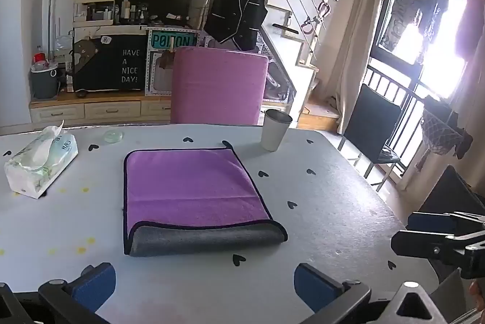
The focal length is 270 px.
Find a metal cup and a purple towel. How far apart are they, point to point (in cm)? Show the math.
Metal cup: at (274, 130), depth ≈ 71.8 cm
Purple towel: at (191, 188), depth ≈ 58.8 cm
Gap in the image plane ≈ 28.1 cm
Depth gap = 71.8 − 58.8 = 13.0 cm
Distance = √(gap in the image plane² + depth gap²) = √(28.1² + 13.0²) = 31.0 cm
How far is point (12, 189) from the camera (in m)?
0.48
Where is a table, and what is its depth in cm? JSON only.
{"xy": [24, 228], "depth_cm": 43.6}
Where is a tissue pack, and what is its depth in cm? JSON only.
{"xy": [41, 164], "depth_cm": 48.2}
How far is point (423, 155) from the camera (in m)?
1.60
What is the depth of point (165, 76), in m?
2.04
